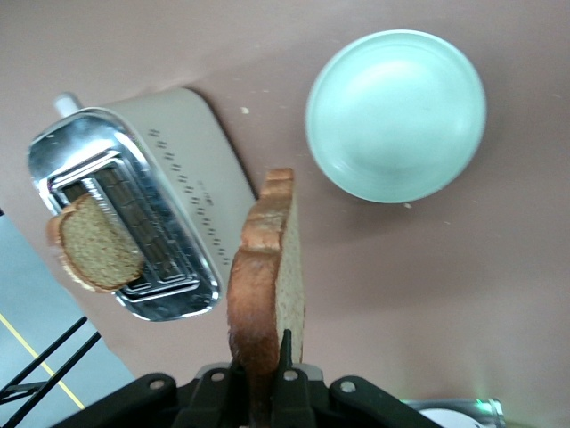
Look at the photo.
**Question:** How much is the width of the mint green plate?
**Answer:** 19.9 cm

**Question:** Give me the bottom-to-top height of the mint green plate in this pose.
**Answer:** 2.1 cm

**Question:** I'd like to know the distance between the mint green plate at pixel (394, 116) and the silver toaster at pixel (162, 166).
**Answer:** 27.0 cm

